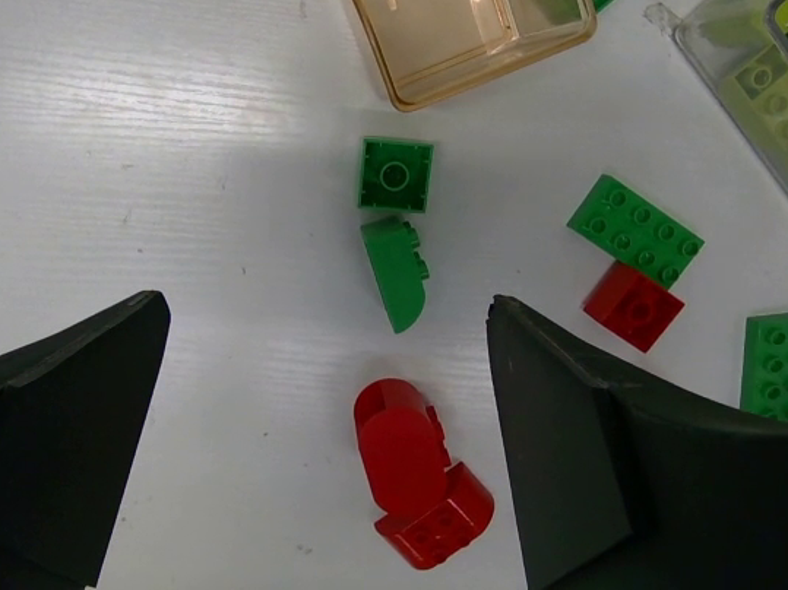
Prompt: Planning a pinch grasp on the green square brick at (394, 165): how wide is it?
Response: around 3.0 cm

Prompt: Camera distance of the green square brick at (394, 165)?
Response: around 25.8 cm

